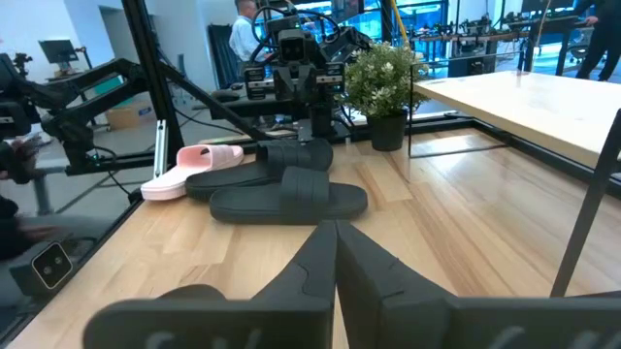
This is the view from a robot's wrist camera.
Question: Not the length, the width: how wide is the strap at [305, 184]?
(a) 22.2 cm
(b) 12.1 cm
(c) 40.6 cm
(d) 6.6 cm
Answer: d

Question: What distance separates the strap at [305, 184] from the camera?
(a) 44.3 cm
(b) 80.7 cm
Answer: a

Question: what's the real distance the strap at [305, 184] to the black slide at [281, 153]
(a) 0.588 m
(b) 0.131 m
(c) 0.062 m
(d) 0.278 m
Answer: b

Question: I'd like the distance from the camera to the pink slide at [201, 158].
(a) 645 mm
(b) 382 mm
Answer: a

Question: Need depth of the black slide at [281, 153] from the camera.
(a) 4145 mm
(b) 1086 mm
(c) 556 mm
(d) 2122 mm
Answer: c

